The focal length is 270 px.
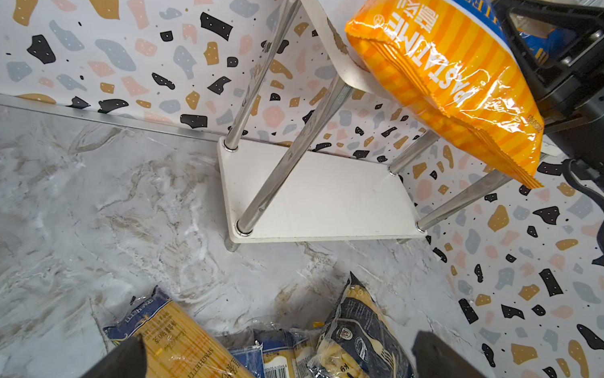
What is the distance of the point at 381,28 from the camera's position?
0.184m

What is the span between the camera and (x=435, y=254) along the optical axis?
2.596ft

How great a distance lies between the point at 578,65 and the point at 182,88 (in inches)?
20.67

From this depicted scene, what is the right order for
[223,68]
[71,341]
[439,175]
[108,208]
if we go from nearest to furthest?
[71,341]
[108,208]
[223,68]
[439,175]

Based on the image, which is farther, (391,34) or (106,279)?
(106,279)

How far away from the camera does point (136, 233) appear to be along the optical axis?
391 mm

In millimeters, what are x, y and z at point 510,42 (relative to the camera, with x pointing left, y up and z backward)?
(-155, 102, -221)

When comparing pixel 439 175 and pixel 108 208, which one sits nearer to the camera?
pixel 108 208

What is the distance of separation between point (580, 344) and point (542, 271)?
142mm

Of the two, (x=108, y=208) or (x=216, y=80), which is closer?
(x=108, y=208)

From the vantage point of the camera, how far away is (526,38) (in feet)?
0.783

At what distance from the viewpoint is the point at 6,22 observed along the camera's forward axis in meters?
0.349

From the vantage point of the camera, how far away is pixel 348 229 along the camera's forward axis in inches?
21.37

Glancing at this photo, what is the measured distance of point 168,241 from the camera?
1.349 ft

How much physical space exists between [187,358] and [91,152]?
1.120 ft

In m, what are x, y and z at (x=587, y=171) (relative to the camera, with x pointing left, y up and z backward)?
(-0.216, 0.012, -0.225)

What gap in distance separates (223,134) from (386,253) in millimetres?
467

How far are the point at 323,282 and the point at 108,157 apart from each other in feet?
1.426

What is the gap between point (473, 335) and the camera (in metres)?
0.673

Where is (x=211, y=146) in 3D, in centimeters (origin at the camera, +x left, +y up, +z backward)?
(19.3, 8.1, -55.9)

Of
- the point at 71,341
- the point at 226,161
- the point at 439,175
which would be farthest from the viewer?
the point at 439,175

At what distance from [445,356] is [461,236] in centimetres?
81.5

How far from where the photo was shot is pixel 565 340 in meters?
0.613
